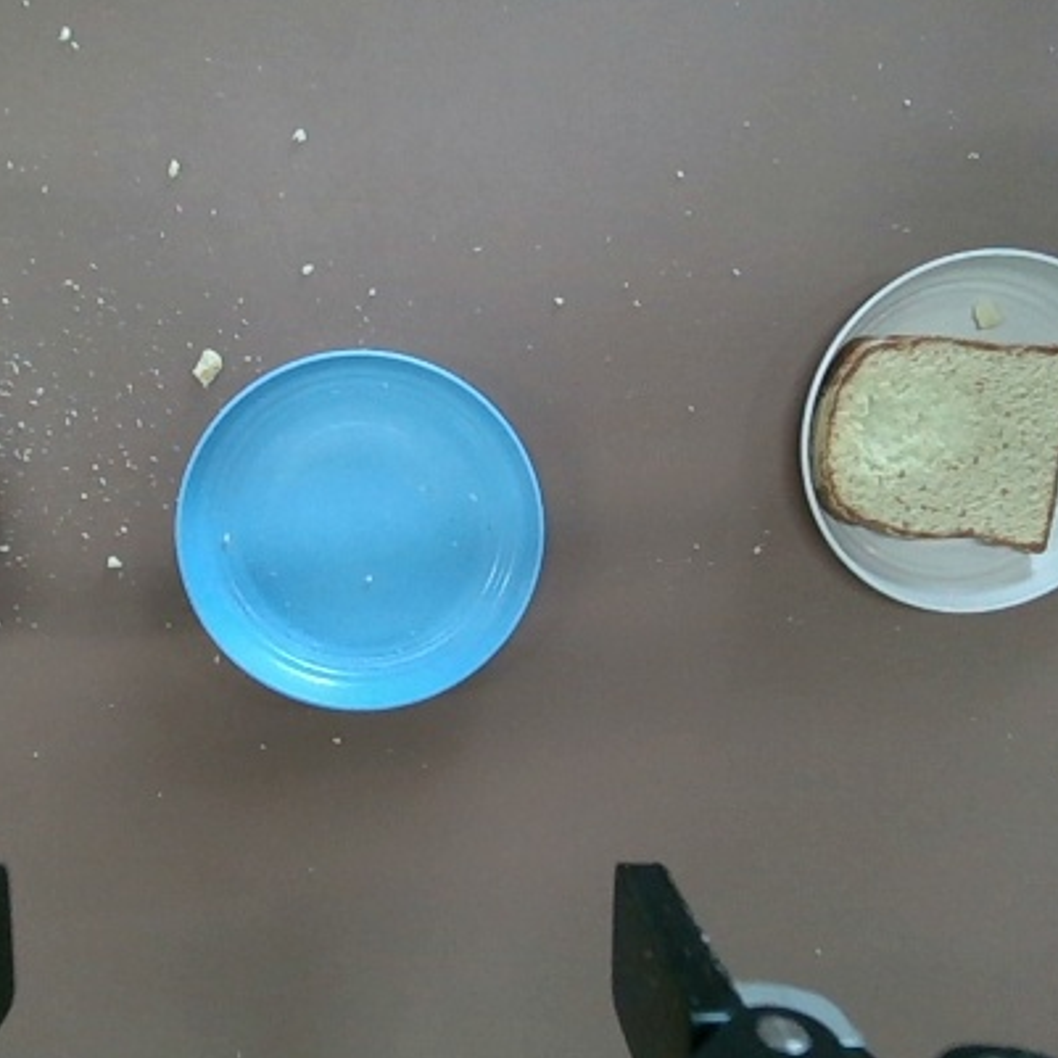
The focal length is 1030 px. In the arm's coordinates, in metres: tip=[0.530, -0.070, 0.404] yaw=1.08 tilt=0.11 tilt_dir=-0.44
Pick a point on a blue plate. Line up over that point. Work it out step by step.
Blue plate: at (357, 499)
Going straight down, the gripper lands at: (358, 467)
Gap right in the image ≈ -0.001 m
Gap up in the image ≈ -0.019 m
Image right, in the arm's axes = (cos(yaw), sin(yaw)) = (cos(1.08), sin(1.08)) = (0.471, 0.882)
Image up, in the arm's axes = (-sin(yaw), cos(yaw)) = (-0.882, 0.471)
Move = gap right × image right + gap up × image up = -0.001 × (0.471, 0.882) + (-0.019) × (-0.882, 0.471) = (0.016, -0.010) m
New position = tip + move = (0.530, -0.070) + (0.016, -0.010) = (0.546, -0.080) m
Length of the move = √(0.016² + (-0.010)²) = 0.019 m
Lined up to begin with (within 0.02 m)? 0.019 < 0.02, so yes
